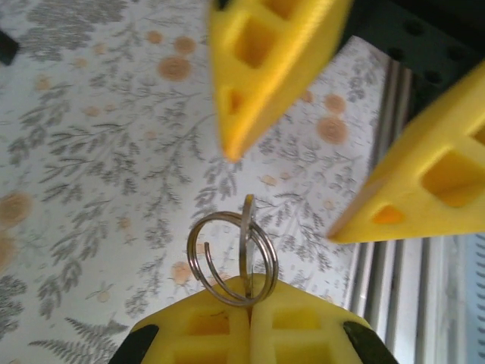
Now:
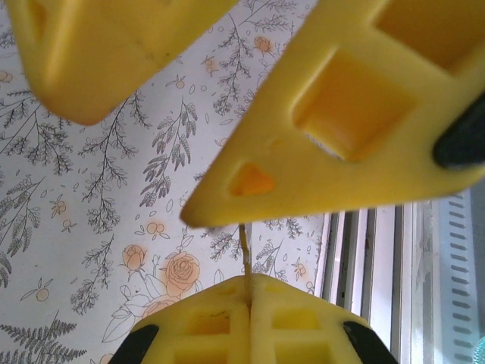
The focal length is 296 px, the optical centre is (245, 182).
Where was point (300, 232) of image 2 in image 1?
[329, 266]
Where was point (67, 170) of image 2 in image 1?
[133, 191]
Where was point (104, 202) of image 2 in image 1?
[161, 222]
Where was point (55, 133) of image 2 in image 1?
[126, 160]
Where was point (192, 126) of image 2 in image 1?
[239, 162]
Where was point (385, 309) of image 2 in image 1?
[408, 350]
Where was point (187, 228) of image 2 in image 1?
[229, 252]
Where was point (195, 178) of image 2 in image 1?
[239, 208]
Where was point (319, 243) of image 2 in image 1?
[346, 279]
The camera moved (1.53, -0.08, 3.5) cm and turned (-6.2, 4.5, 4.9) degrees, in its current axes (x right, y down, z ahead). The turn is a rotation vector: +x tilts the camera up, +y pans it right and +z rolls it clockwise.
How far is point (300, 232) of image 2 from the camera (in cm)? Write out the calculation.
In image 1: (329, 266)
Lens distortion: small
With the camera's turn undone = (329, 266) rotated by (6.2, -4.5, -4.9) degrees = (308, 225)
Parallax in x = 308 - 300 = 8 px, too small to triangulate
Estimated depth ≈ 26.3 cm
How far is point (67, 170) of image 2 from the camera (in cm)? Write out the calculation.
In image 1: (133, 191)
Lens distortion: small
With the camera's turn undone = (133, 191) rotated by (6.2, -4.5, -4.9) degrees = (105, 170)
Parallax in x = 105 - 67 = 38 px
Pixels from centre = 105 - 245 = -140 px
Depth = (focal length × move right - pixels from centre × move ahead) / parallax = (296 × 1.53 - (-140) × 3.5) / 38 = (452.88 - (-490)) / 38 = 942.88 / 38 = 24.8 cm
